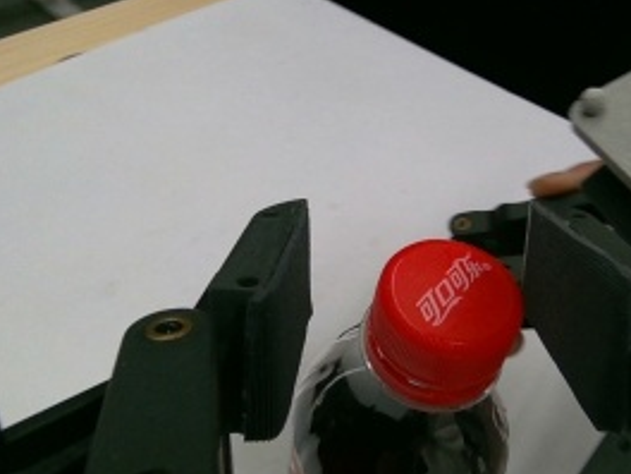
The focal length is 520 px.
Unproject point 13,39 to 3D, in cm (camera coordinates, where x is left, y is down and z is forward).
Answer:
(27.6, -18.3, 51.6)

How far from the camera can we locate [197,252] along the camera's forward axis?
34.4 cm

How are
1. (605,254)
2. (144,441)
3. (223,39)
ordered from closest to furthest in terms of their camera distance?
1. (144,441)
2. (605,254)
3. (223,39)

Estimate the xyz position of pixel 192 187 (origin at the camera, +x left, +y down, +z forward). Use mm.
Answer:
(85, -35, 379)

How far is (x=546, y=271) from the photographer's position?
0.315ft

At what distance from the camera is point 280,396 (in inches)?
3.42

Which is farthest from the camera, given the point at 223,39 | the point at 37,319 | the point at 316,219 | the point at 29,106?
the point at 223,39

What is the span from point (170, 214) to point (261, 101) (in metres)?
0.14

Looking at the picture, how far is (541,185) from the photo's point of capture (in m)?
0.17

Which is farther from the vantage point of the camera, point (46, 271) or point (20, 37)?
point (20, 37)

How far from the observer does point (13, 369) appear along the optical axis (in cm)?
28.9

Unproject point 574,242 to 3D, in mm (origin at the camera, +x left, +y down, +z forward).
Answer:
(-45, 1, 85)

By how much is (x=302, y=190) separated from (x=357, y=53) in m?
0.20

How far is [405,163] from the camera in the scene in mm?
412

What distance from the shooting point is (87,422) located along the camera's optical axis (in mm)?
74

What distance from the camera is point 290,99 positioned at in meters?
0.45

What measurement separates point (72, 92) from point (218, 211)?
0.17 metres

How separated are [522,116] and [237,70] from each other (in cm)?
26.3

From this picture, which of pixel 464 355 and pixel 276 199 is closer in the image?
pixel 464 355

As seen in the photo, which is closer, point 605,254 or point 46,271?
point 605,254

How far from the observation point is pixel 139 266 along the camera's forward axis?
33.4 cm

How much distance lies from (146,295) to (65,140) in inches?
6.02

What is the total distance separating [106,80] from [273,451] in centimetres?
33.2
